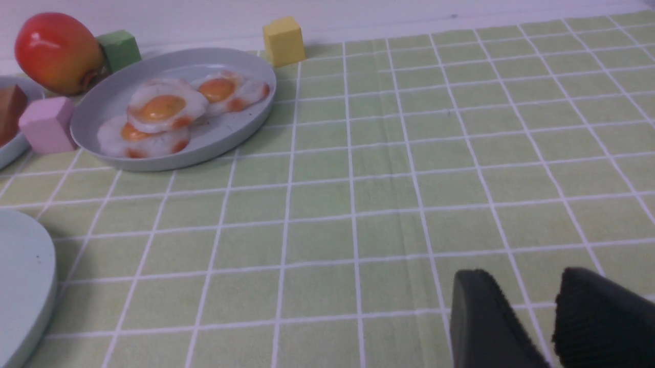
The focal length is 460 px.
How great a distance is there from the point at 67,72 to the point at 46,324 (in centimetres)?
28.1

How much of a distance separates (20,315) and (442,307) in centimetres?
25.6

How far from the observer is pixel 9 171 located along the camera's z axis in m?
0.403

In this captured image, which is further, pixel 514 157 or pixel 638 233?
pixel 514 157

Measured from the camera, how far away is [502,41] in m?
0.492

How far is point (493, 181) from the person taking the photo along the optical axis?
0.338 m

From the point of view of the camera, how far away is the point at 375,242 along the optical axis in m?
0.306

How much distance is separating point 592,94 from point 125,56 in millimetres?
465

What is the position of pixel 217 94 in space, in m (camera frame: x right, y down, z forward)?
(-0.115, -0.094, 0.445)

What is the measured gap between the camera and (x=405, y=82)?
0.451 m

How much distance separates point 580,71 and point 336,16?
271mm

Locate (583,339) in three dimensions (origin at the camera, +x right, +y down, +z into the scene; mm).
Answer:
(51, 30, 96)

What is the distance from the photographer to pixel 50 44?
43.9cm

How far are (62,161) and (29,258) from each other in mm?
121

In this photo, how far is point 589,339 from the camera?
9.4cm

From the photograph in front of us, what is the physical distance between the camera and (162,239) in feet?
1.073

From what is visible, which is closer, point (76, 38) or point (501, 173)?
point (501, 173)

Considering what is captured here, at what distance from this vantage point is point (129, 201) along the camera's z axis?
14.15 inches

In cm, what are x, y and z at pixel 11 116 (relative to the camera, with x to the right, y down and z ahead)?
(-30.9, -7.3, 44.1)

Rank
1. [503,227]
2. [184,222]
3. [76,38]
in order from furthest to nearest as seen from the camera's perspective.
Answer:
1. [76,38]
2. [184,222]
3. [503,227]

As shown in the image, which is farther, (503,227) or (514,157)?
(514,157)

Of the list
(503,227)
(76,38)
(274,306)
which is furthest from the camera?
(76,38)

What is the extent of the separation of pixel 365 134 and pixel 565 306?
299mm
